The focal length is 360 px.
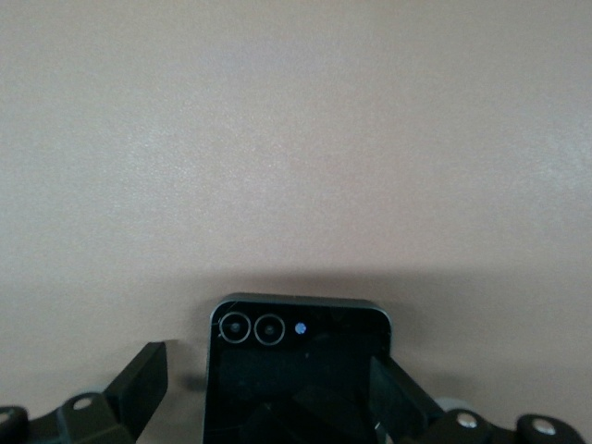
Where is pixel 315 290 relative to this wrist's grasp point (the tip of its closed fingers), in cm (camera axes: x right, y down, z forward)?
(1.8, -3.1, -1.1)

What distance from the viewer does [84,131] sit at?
0.151 meters

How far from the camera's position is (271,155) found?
0.154 meters

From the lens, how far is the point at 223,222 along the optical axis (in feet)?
0.499

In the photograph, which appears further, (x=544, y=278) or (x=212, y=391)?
(x=544, y=278)

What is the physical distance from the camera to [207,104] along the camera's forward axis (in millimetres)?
153

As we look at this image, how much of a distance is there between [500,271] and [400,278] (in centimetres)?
4.5

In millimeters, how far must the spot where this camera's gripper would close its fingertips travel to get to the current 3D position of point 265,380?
29

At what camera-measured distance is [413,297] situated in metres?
0.154

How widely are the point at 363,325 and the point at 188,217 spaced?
0.275 ft

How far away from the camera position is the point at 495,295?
155 mm

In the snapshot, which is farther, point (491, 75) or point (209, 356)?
point (491, 75)

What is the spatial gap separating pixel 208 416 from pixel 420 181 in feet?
0.421

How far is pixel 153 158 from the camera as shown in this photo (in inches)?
5.98

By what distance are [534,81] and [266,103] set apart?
120 millimetres

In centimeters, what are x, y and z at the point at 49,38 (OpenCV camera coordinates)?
(-10.6, -7.9, 15.2)

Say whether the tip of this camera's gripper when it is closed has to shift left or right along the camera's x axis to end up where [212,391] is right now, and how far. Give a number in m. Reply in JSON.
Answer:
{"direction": "left", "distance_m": 0.022}

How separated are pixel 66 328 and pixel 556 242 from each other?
215mm

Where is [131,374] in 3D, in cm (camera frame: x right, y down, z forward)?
(-5.8, 5.2, 12.3)

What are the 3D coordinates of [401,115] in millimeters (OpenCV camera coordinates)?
(45, -47, 156)

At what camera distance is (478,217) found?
15.6 centimetres

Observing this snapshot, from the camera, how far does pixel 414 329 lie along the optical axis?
6.04 inches

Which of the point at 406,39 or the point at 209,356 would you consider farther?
the point at 406,39
